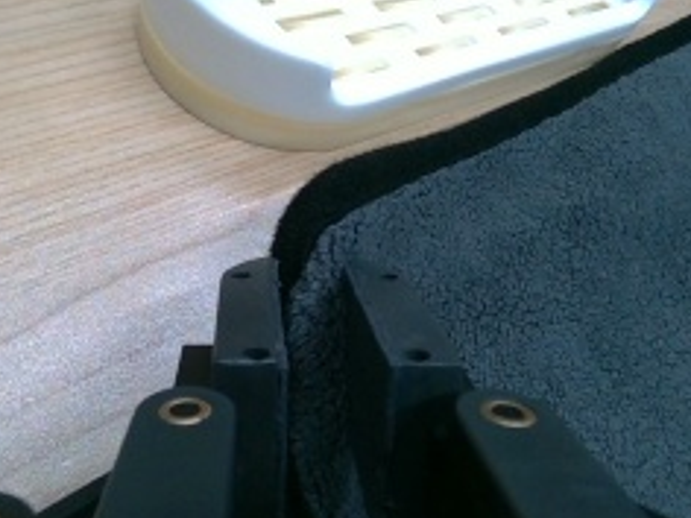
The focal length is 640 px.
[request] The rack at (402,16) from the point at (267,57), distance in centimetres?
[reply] 5.7 cm
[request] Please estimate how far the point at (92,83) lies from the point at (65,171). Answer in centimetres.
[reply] 2.6 cm
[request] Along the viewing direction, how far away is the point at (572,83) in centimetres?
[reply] 19.1 cm
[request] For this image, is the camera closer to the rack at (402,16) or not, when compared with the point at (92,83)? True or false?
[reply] False
